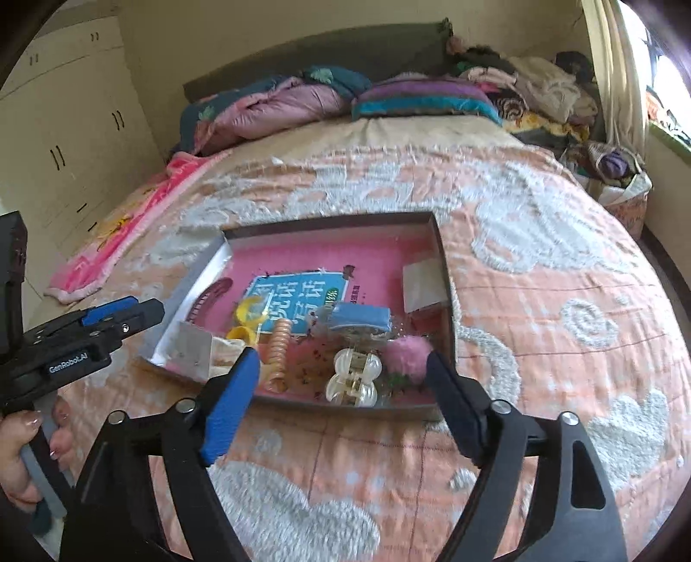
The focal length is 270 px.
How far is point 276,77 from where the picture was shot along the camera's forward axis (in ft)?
3.45

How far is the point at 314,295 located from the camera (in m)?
0.28

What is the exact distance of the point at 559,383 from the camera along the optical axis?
0.15m

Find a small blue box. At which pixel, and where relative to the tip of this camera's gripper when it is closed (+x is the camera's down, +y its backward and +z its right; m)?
(361,317), offset (-0.011, -0.075, 0.013)

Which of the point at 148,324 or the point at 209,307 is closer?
the point at 148,324

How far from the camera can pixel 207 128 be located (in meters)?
0.98

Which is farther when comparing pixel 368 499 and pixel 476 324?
pixel 476 324

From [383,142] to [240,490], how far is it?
0.78 meters

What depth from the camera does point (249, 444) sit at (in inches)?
6.93

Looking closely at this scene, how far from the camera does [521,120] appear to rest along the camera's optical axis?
0.98 metres

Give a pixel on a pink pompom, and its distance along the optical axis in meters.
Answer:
[408,352], 0.170 meters

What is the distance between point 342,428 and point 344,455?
0.02m

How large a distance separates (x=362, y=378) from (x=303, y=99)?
1.25 m

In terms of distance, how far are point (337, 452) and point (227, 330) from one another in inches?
6.83

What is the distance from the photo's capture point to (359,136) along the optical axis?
2.491 ft

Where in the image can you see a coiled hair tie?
(279,350)

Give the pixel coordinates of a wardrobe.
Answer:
[64, 142]

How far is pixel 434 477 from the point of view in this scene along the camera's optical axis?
0.453 feet

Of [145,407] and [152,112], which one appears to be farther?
[152,112]

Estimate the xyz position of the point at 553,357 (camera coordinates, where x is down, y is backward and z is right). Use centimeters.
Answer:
(6.3, -17.0, 18.2)

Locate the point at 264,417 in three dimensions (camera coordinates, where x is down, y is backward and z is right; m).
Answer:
(0.109, -0.190, -0.064)
